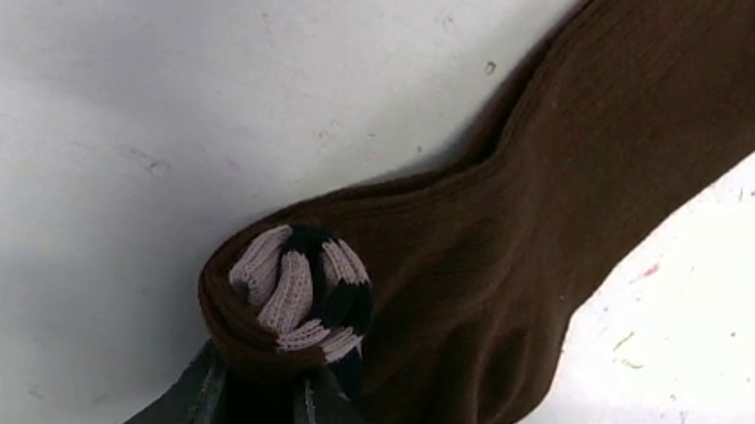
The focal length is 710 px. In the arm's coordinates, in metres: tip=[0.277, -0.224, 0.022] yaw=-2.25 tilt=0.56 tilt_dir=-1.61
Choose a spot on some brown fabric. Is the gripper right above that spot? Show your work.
Brown fabric: pixel (743, 8)
Going straight down, the gripper lands at: (267, 357)
Error right in the image: about 0.127 m
Error up in the image: about 0.060 m
Image right, in the arm's axes = (cos(yaw), sin(yaw)) = (cos(-2.25), sin(-2.25)) = (-0.628, -0.778)
Image up, in the arm's axes = (-sin(yaw), cos(yaw)) = (0.778, -0.628)
Move = error right * image right + error up * image up = 0.127 * (-0.628, -0.778) + 0.060 * (0.778, -0.628) = (-0.033, -0.136) m
Goal = tip + move = (0.277, -0.224) + (-0.033, -0.136) = (0.244, -0.360) m
Length of the move = sqrt((-0.033)^2 + (-0.136)^2) = 0.140 m
Lined up (within 0.02 m)? 0.140 >= 0.02, so no
